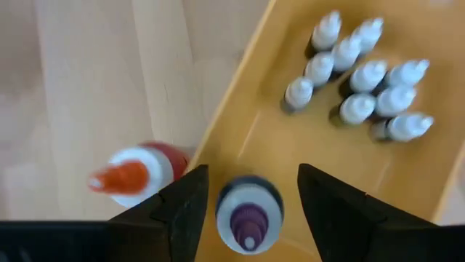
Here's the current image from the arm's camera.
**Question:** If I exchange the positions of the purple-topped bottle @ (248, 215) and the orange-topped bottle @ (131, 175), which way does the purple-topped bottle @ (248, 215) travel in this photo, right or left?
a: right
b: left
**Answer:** b

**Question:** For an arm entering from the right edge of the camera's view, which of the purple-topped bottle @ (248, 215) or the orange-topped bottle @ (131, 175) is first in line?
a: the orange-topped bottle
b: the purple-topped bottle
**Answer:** b

